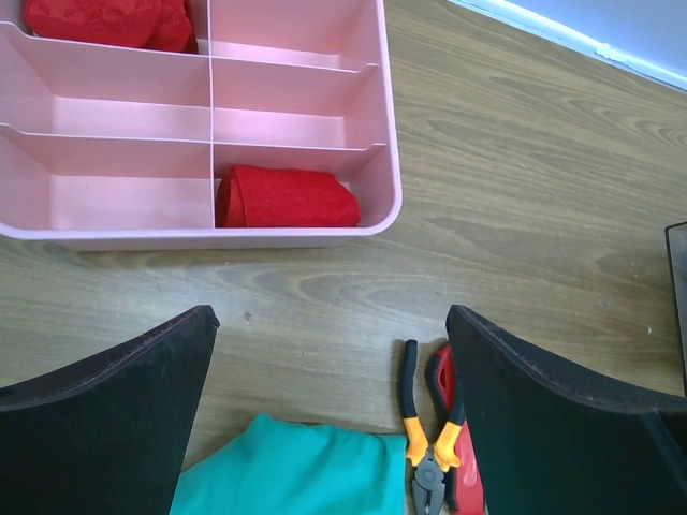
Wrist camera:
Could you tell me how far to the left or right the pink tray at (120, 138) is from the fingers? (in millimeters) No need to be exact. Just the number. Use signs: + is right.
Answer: -128
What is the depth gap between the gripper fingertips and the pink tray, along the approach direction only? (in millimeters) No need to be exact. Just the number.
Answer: 135
